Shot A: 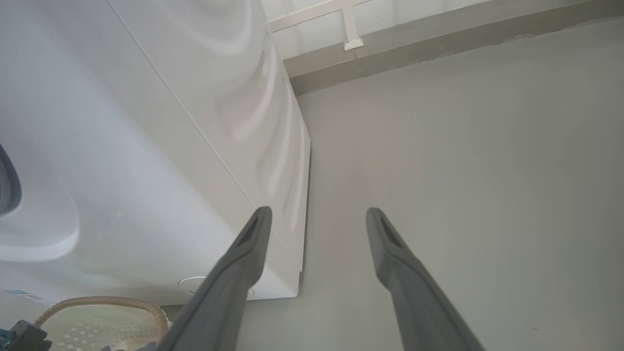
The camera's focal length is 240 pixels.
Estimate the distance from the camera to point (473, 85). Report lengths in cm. 66.1cm from the camera.
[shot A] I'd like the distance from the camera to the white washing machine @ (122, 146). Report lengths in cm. Somewhere near 16.6cm.
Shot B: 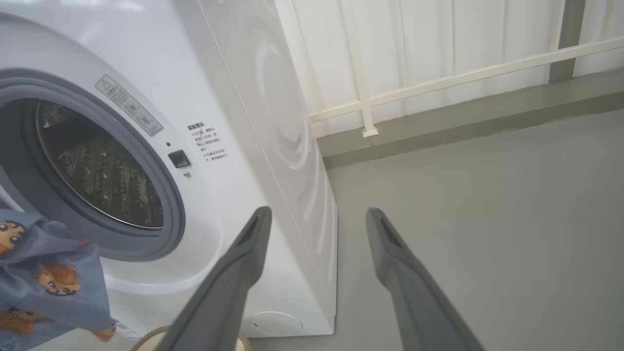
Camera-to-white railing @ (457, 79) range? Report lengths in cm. Looks like 101.2cm.
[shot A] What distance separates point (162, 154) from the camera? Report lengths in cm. Roughly 17.4cm.
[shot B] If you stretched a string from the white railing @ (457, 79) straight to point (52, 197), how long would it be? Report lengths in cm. Roughly 135.9cm.
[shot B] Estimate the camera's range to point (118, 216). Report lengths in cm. Its depth is about 51.6cm.
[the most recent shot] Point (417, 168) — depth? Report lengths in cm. Roughly 95.0cm.
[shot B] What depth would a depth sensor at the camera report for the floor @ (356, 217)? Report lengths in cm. The camera is 81.8cm from the floor @ (356, 217).
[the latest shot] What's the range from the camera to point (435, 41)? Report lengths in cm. Roughly 96.7cm.
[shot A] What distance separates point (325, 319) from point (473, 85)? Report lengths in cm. My estimate is 72.4cm.
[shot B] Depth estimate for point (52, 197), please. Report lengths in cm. About 43.7cm.
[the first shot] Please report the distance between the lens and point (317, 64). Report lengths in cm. It's 90.9cm away.
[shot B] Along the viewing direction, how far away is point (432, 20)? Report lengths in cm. The depth is 92.7cm.
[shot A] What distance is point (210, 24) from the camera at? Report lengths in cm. 25.6cm or so.
